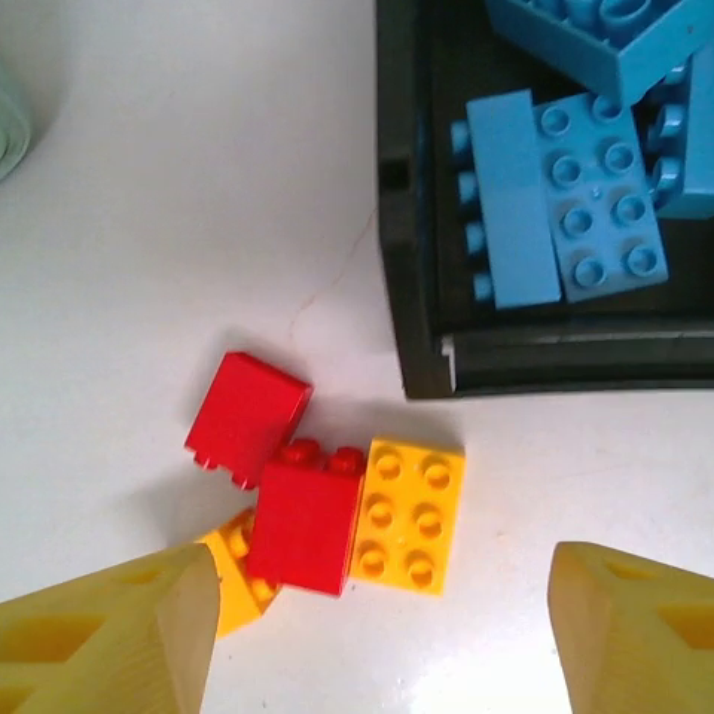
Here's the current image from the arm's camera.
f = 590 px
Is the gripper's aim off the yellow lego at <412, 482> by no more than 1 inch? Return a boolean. False
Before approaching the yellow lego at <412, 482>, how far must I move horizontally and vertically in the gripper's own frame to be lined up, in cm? Aligning the claw with the yellow lego at <412, 482> in the gripper's frame takes 1.1 centimeters right and 4.9 centimeters down.
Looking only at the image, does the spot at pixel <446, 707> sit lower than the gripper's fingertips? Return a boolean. True.
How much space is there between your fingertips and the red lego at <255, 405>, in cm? 11.9 centimeters in a straight line.
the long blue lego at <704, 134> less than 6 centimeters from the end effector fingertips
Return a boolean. False
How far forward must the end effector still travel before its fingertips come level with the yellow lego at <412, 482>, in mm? Roughly 86 millimeters ahead of the tips.
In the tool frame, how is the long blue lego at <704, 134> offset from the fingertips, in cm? Move 9.3 centimeters right, 5.7 centimeters up and 10.9 centimeters forward.
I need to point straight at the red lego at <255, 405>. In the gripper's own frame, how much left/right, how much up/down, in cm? To line the gripper up with the red lego at <255, 405> in its own frame, it should move 4.3 centimeters left and 3.2 centimeters down.
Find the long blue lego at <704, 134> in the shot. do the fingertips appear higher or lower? In the shot, the fingertips appear lower than the long blue lego at <704, 134>.
